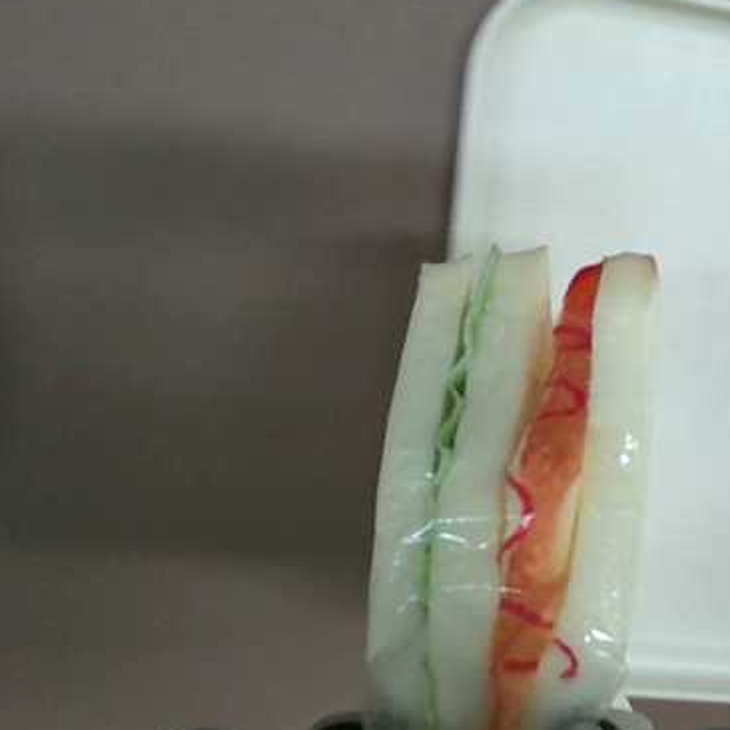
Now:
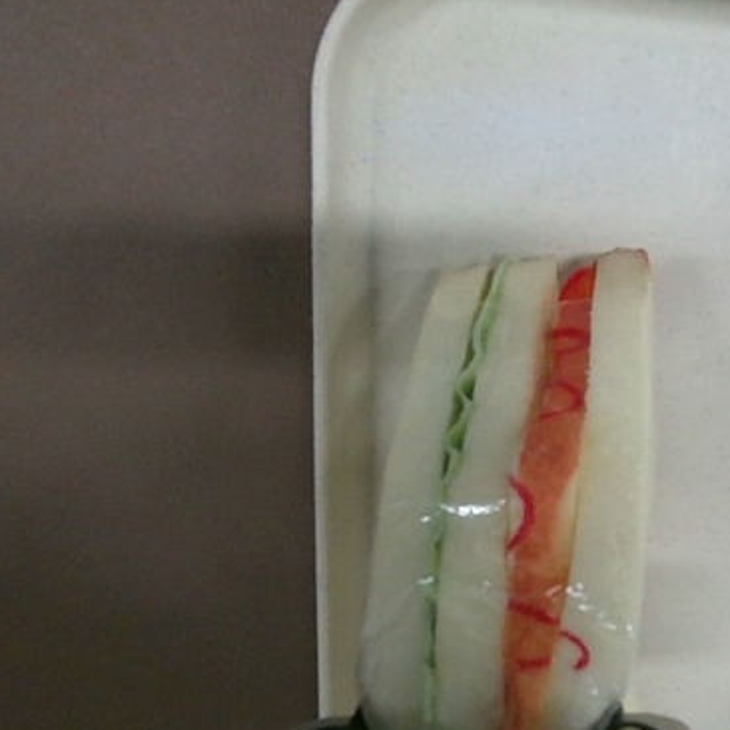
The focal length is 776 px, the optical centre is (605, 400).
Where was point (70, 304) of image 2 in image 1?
[274, 197]
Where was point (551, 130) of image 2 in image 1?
[625, 106]
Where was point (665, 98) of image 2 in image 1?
[703, 91]
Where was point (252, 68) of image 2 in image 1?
[422, 42]
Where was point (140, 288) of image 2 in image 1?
[325, 190]
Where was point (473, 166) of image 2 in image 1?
[569, 126]
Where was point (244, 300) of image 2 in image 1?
[397, 205]
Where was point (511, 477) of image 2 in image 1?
moved
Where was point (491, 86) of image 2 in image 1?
[587, 72]
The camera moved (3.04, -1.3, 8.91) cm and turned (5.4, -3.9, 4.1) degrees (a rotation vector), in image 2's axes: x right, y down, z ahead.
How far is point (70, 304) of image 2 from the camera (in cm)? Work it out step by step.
Same point in image 1: (274, 197)
Lens distortion: small
Corrected for the turn = (274, 197) rotated by (-5.4, 3.9, -4.1) degrees = (330, 299)
Shift in x = 330 - 70 = 260 px
Pixels from centre = 330 - 605 = -275 px
Depth = (focal length * move right - pixels from centre * move ahead) / shift = (776 * 3.04 - (-275) * 8.91) / 260 = (2359.04 - (-2450.25)) / 260 = 4809.29 / 260 = 18.5 cm
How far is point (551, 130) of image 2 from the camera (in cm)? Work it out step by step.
Same point in image 1: (625, 106)
Lens distortion: small
Corrected for the turn = (625, 106) rotated by (-5.4, 3.9, -4.1) degrees = (659, 184)
Shift in x = 659 - 551 = 108 px
Pixels from centre = 659 - 605 = 54 px
Depth = (focal length * move right - pixels from centre * move ahead) / shift = (776 * 3.04 - 54 * 8.91) / 108 = (2359.04 - 481.14) / 108 = 1877.9 / 108 = 17.4 cm
